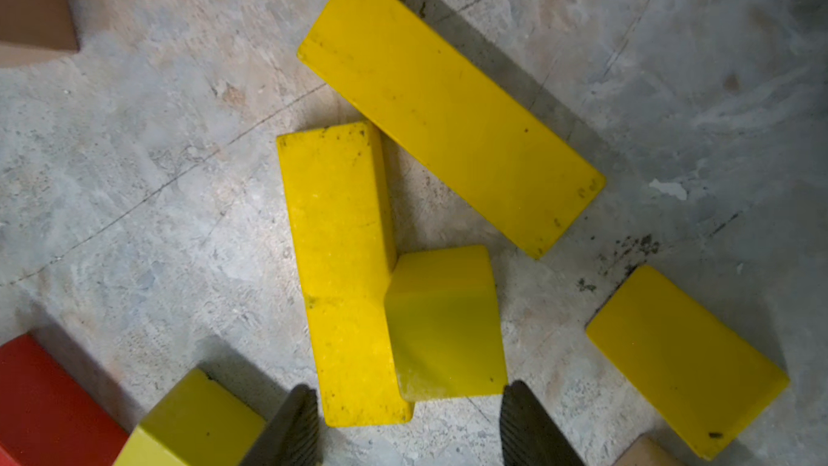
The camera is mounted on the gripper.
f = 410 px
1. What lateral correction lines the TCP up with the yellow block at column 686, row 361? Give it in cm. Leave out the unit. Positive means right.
8.0
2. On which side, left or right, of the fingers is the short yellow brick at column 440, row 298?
right
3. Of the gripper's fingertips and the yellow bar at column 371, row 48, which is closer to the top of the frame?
the yellow bar at column 371, row 48
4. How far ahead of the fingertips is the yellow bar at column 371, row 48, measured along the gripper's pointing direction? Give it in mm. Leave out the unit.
53
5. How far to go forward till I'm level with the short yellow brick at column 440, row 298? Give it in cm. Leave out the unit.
2.1
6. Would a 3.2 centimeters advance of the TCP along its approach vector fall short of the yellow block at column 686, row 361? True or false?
false
